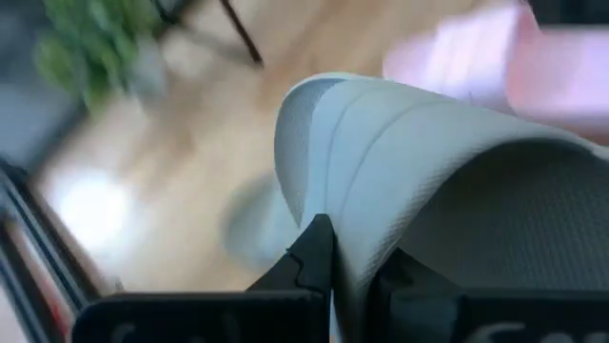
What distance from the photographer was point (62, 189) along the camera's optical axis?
0.442 metres

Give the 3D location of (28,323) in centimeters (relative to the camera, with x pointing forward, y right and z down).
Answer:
(35.3, -32.2, 17.2)

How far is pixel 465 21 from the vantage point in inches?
11.44

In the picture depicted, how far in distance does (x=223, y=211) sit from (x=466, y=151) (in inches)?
12.60

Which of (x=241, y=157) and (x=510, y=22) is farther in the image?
(x=241, y=157)

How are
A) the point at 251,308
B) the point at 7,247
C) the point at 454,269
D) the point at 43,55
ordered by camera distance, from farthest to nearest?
the point at 7,247
the point at 43,55
the point at 454,269
the point at 251,308

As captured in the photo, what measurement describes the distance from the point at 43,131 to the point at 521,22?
2.128ft

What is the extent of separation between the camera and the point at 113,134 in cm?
45.1

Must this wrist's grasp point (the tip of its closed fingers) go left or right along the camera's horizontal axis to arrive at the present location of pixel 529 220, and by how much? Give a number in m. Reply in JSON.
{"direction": "right", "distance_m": 0.065}

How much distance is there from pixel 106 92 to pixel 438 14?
0.426 meters

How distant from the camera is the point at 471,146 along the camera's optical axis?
67 millimetres

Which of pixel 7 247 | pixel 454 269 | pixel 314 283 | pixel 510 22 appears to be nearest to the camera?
pixel 314 283

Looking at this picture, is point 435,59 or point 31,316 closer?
point 435,59

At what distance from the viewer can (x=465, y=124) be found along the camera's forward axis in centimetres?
7.5

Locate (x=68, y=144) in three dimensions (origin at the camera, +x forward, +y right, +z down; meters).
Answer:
(0.470, -0.368, -0.046)

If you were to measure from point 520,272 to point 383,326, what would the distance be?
0.074 m

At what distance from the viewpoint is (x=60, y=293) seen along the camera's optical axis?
36.1cm

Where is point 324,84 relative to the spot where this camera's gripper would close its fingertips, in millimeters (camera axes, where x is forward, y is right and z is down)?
(33, -2, -61)

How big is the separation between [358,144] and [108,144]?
1.529 feet

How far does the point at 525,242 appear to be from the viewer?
10.5cm

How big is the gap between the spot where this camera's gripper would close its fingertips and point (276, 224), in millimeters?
190

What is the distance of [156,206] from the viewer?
385 mm

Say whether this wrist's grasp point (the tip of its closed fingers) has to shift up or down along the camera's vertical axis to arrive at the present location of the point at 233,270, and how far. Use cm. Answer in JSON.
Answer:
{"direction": "down", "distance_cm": 8.1}

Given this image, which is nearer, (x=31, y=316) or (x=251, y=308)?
(x=251, y=308)

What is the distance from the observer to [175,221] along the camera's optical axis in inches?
14.53

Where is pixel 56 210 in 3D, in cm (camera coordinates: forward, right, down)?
(43.1, -35.5, 5.1)

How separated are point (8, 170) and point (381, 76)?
0.565 meters
